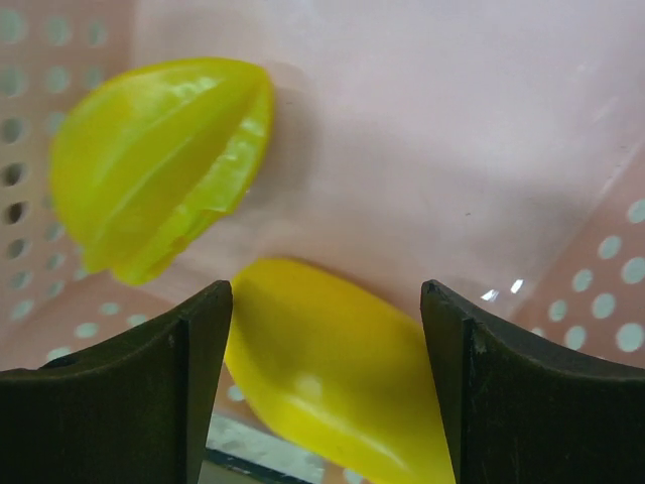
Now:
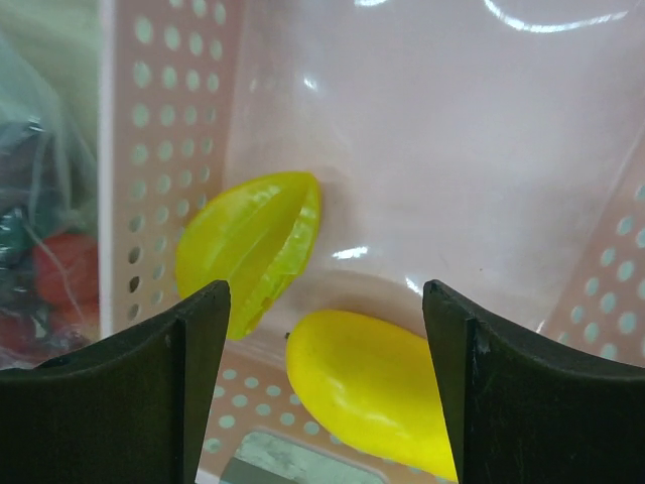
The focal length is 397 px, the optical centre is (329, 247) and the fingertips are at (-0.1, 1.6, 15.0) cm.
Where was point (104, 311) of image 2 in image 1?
out of view
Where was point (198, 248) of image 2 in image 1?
[83, 151]
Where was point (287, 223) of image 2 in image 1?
[220, 135]
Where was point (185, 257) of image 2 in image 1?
[63, 162]
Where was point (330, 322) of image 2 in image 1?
[278, 278]
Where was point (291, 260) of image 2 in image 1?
[221, 191]
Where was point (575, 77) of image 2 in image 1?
out of view
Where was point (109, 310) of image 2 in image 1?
out of view
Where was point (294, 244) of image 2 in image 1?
[228, 169]
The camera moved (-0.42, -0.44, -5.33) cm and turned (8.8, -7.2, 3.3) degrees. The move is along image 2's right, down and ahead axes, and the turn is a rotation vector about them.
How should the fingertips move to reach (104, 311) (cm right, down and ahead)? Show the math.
Same point in image 1: out of view, so can't triangulate
Estimated depth: about 16.8 cm
Right of the camera = (x - centre x) * depth / focal length = (104 - 329) * 16.8 / 397 = -9.5 cm
Down from the camera = (y - centre y) * depth / focal length = (311 - 247) * 16.8 / 397 = 2.7 cm
From the fingertips = (right, down, depth) - fingertips = (-9.5, 2.7, 16.8) - (-0.1, 1.6, 15.0) = (-9.4, 1.1, 1.8) cm
Between the fingers? no
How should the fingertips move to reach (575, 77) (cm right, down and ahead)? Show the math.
Same point in image 1: out of view, so can't triangulate
Estimated depth: about 16.7 cm
Right of the camera: about 10.5 cm
Down from the camera: about -7.3 cm
From the fingertips = (right, down, depth) - fingertips = (10.5, -7.3, 16.7) - (-0.1, 1.6, 15.0) = (10.6, -8.9, 1.7) cm
Between the fingers? no
